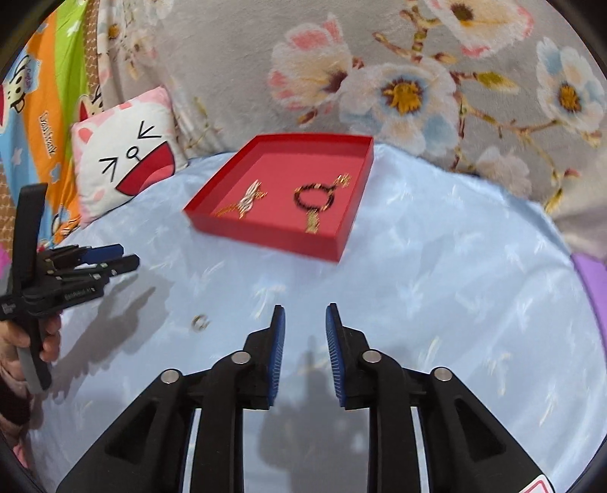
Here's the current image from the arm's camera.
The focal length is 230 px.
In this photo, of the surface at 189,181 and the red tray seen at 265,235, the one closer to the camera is the red tray seen at 265,235.
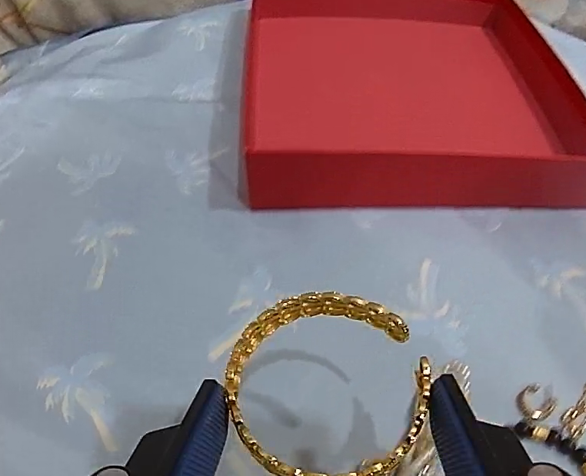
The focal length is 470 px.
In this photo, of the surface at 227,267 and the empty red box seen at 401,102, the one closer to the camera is the surface at 227,267.
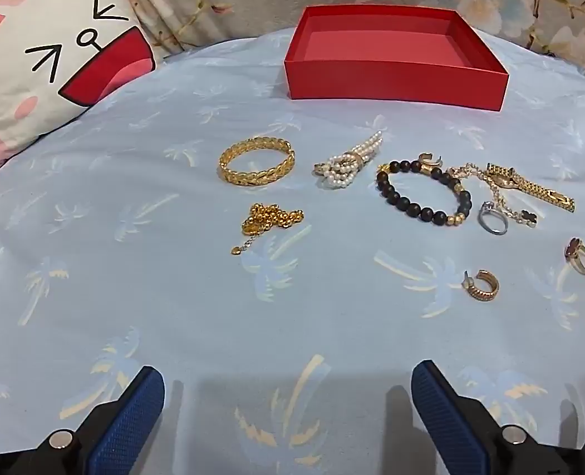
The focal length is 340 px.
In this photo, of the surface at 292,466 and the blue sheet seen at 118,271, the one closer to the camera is the surface at 292,466.
